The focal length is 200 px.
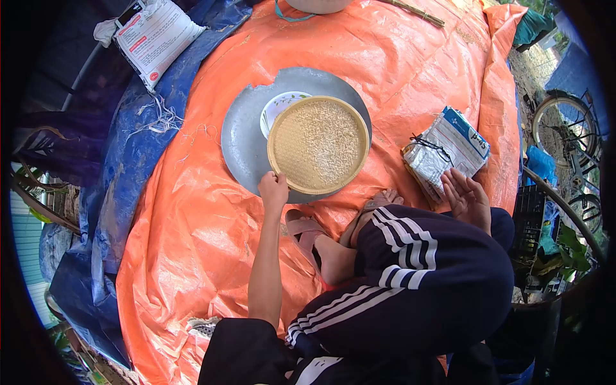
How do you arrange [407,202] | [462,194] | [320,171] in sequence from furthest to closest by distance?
1. [407,202]
2. [320,171]
3. [462,194]

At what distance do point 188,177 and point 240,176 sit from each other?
215mm

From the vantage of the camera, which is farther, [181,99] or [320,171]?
[181,99]

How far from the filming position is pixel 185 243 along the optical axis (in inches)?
23.04

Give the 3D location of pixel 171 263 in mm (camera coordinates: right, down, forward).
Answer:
(-535, 289, 551)

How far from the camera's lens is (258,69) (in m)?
0.632

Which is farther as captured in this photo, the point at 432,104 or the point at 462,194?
the point at 432,104

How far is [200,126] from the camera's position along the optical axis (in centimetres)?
62.9

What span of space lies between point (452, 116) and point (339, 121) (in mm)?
358

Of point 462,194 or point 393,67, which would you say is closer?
point 462,194

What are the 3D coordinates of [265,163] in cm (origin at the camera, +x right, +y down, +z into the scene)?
(-16.2, -7.4, 62.8)

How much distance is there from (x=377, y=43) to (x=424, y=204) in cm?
70.3

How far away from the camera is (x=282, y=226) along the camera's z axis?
0.650 metres

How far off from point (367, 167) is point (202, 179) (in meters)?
0.561

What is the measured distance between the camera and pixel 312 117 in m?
0.527

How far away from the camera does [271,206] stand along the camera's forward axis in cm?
43.6

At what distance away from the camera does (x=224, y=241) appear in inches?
23.26

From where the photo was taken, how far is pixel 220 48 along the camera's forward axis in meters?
0.664

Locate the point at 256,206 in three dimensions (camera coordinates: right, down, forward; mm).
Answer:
(-190, 65, 620)

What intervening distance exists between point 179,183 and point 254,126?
34.9 centimetres

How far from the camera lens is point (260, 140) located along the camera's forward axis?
644 mm

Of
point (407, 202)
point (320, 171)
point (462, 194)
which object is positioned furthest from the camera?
point (407, 202)

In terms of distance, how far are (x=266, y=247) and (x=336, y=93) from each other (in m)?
0.557
